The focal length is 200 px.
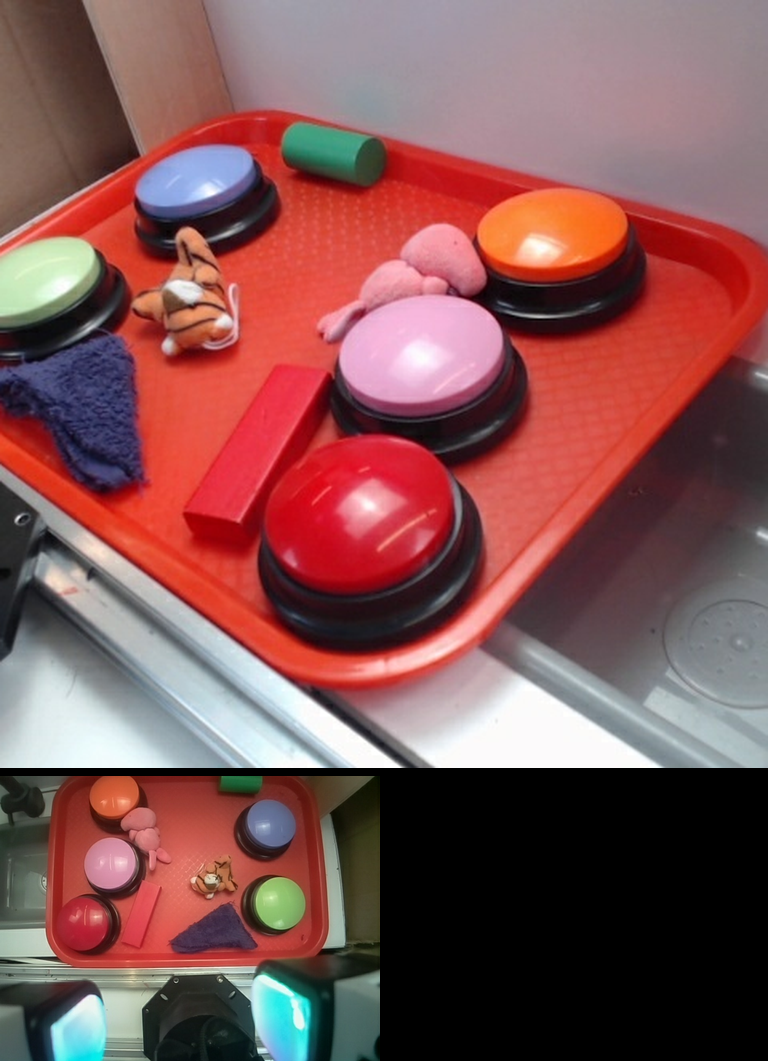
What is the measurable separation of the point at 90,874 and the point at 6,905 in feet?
0.569

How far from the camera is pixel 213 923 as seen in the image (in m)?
0.274

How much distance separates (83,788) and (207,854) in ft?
0.725

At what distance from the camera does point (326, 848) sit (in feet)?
1.047

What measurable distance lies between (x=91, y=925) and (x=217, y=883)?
0.173 m

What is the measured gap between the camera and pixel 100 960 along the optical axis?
266mm

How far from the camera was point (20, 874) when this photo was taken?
292 mm

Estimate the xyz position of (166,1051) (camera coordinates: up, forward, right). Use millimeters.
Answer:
(-131, 187, -23)

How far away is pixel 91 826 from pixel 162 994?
26.8cm

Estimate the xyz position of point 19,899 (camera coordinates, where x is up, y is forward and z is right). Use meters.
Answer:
(0.031, 0.289, -0.272)

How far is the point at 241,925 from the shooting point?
280 mm

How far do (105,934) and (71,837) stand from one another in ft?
0.537

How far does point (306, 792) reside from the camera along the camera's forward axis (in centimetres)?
30.0

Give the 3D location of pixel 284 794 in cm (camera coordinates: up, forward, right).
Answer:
(19.9, 31.0, 15.3)

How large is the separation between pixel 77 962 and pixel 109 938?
0.057 meters

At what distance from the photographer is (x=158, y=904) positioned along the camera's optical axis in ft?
0.948

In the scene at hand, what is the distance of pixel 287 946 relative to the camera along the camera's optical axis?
297 mm

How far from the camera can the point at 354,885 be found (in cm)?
31.0
